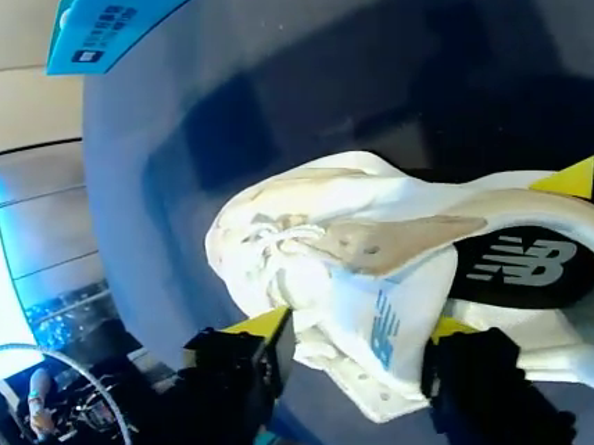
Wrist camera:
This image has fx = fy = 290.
The distance from the point at (533, 11) to the dark insole at (521, 269) is 15.9 cm.
The distance from the point at (446, 129) to the point at (533, 182) is 6.5 cm.
The distance from the point at (293, 208) to the point at (489, 218) is 10.7 cm.
The distance from the point at (436, 282) to the point at (131, 51) is 51.8 cm.
The depth of the dark insole at (521, 269) is 11.9 cm.
From the viewpoint of this photo, the point at (489, 218) is 8.2 cm away.
